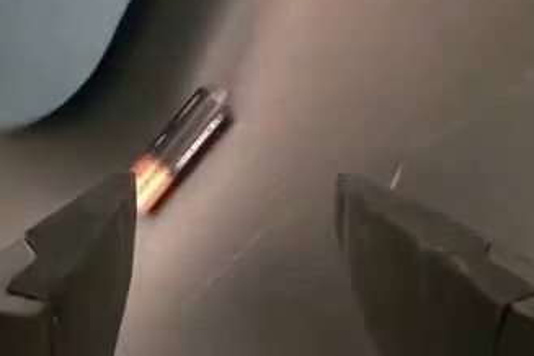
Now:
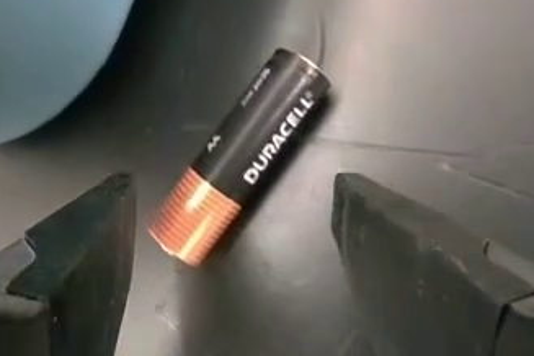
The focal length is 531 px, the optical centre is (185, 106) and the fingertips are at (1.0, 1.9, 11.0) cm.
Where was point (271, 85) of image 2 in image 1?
[199, 106]
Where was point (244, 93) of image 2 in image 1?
[180, 112]
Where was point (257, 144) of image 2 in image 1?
[188, 141]
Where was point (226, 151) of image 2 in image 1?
[167, 145]
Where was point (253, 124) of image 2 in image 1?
[185, 132]
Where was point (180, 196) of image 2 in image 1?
[136, 169]
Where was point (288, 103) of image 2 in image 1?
[207, 120]
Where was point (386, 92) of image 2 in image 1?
[266, 115]
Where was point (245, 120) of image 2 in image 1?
[180, 128]
